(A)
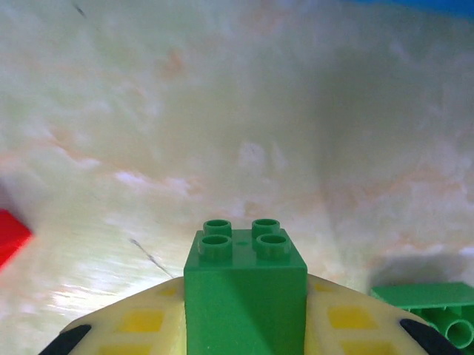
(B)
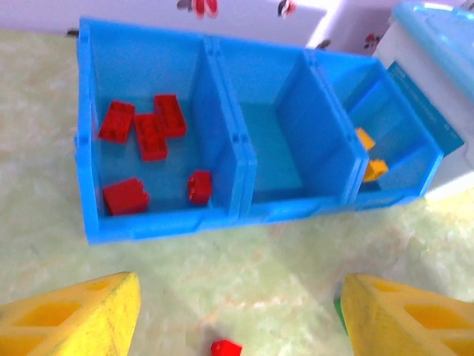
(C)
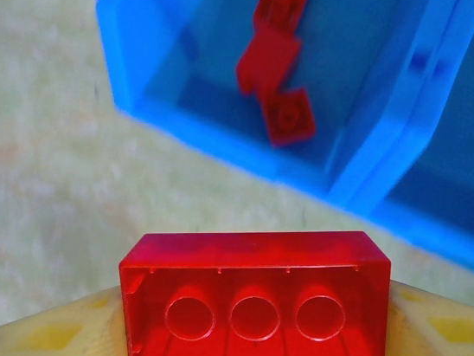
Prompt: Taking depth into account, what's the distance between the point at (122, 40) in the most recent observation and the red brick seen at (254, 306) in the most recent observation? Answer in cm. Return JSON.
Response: {"result_cm": 14.8}

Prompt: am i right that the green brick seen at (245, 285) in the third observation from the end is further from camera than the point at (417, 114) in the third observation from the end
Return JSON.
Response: {"result": false}

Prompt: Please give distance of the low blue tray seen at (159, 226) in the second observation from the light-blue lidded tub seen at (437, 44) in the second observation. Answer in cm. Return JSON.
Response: {"result_cm": 46.9}

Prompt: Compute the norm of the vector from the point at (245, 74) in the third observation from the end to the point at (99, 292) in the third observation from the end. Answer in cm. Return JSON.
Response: {"result_cm": 12.8}

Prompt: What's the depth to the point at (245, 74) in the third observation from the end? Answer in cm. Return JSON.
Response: {"result_cm": 13.7}

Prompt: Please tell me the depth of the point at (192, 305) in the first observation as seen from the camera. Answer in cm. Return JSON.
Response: {"result_cm": 7.1}

